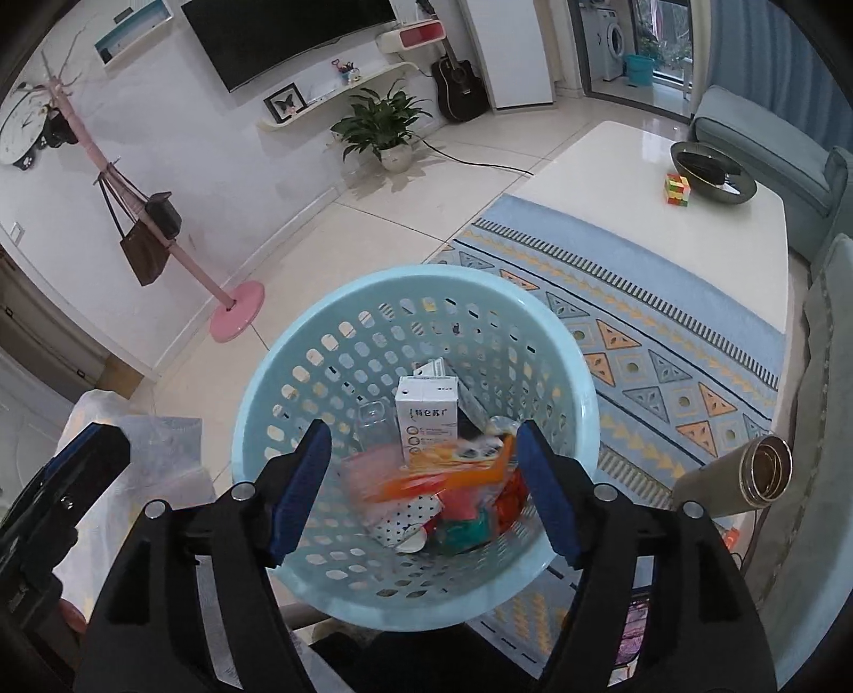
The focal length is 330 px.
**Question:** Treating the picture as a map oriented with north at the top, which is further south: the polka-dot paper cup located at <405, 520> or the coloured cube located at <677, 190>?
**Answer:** The polka-dot paper cup.

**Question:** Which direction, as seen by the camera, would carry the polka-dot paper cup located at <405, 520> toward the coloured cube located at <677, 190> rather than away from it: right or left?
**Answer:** Right.

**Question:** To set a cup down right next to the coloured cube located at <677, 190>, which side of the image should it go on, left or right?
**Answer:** Right.

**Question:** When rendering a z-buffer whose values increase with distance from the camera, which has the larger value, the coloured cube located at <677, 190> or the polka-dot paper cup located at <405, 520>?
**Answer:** The coloured cube.

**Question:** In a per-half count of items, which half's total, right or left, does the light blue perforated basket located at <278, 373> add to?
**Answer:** Left.

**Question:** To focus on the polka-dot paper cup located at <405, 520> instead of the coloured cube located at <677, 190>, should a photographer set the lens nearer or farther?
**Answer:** Nearer.

